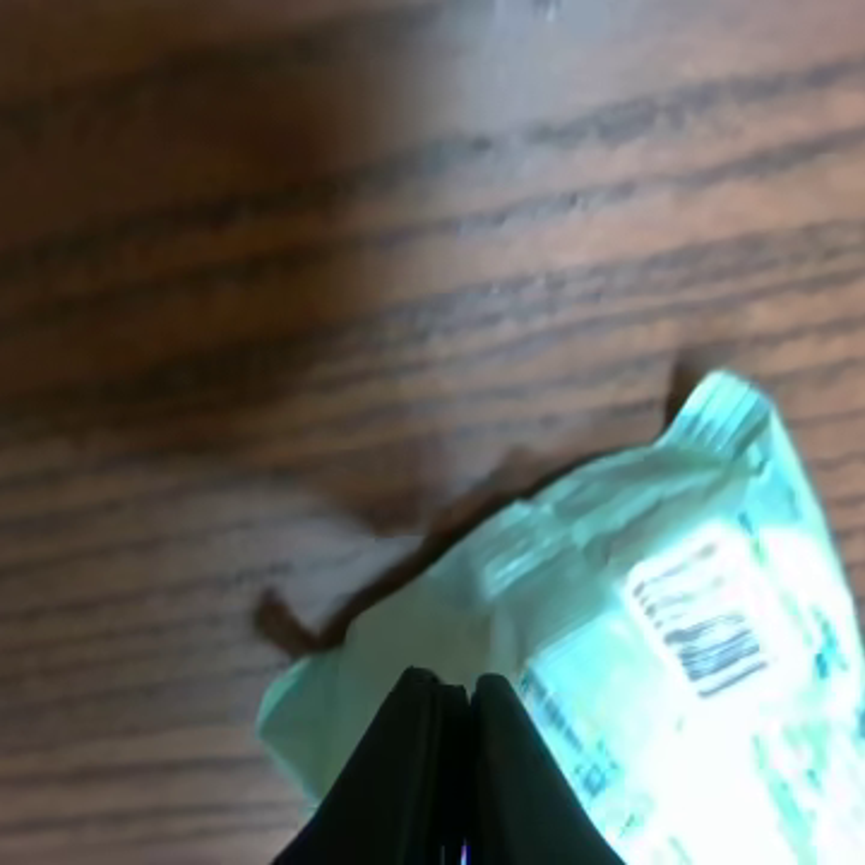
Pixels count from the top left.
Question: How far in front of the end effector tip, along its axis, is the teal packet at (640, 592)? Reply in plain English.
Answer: The remaining forward travel before the fingers are even with the teal packet at (640, 592) is 9 mm.

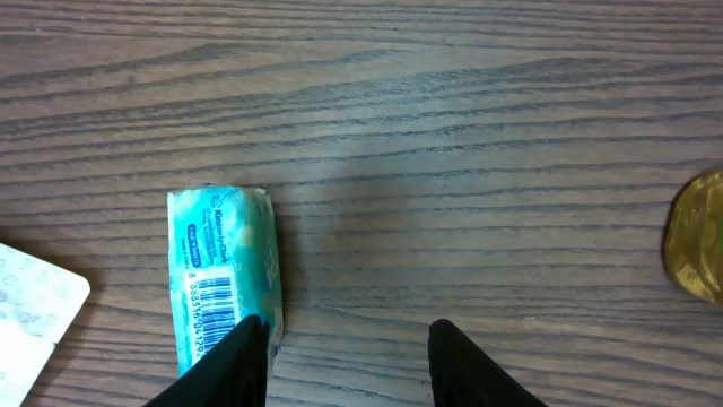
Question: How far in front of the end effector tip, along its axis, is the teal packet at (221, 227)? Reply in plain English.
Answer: The remaining forward travel before the fingers are even with the teal packet at (221, 227) is 33 mm.

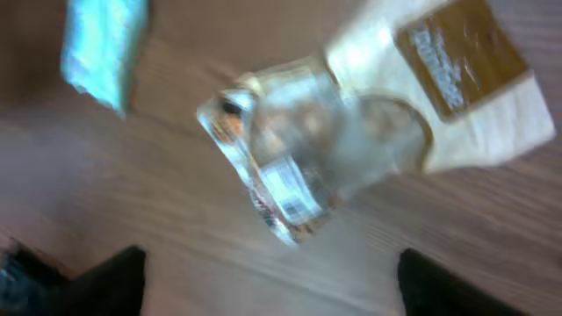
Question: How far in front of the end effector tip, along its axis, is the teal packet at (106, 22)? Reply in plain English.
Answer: The remaining forward travel before the fingers are even with the teal packet at (106, 22) is 228 mm.

